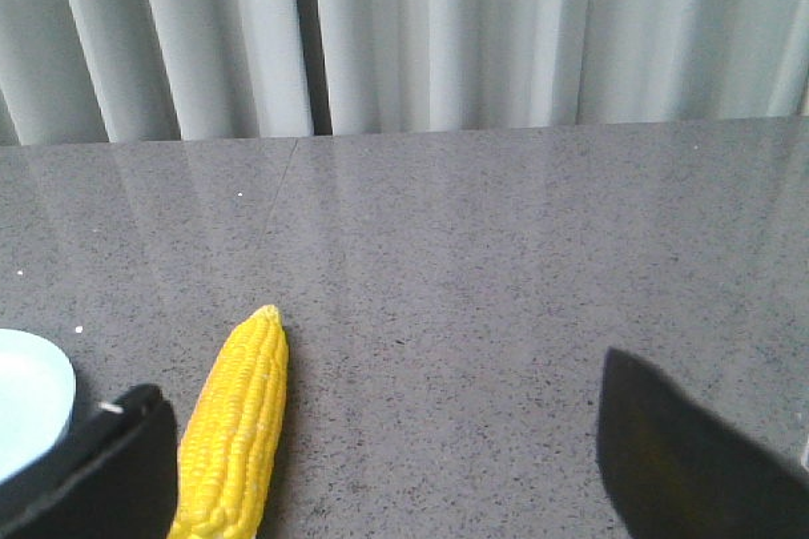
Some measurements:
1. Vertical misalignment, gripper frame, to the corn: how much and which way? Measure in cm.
Move 12.9 centimetres down.
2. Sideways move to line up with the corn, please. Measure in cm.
7.5 centimetres to the left or so.
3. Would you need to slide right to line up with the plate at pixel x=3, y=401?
No
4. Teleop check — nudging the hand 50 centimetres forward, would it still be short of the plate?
No
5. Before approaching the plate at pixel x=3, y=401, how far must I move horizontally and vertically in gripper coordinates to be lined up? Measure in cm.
It's 23.8 centimetres to the left and 16.3 centimetres down in the gripper's frame.
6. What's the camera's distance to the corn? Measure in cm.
31.7 centimetres or so.
